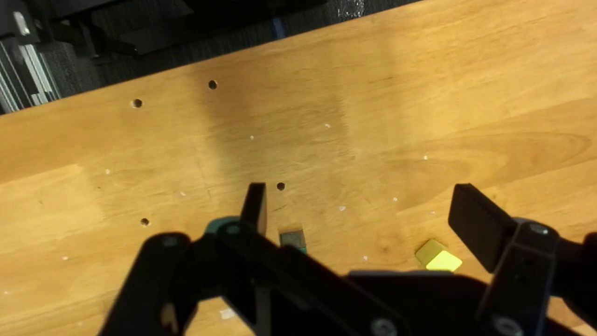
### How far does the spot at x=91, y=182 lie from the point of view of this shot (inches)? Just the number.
15.3

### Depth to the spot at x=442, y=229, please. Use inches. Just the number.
16.6

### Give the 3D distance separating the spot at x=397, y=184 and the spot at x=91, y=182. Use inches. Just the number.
13.9

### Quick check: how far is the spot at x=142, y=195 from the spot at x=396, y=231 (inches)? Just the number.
12.0

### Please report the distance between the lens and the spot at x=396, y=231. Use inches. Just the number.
16.5

